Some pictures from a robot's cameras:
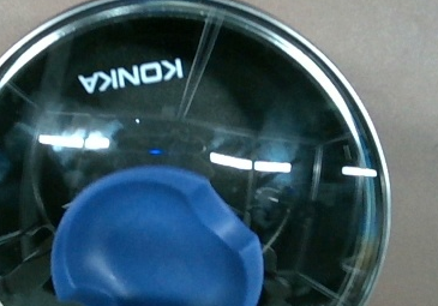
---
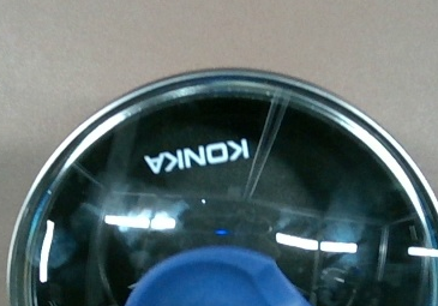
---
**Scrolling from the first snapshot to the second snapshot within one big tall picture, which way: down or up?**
Up.

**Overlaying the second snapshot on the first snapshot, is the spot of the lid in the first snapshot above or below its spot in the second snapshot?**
Above.

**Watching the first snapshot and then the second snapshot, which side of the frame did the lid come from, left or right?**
Left.

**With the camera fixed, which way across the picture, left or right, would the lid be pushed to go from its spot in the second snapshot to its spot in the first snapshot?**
Left.

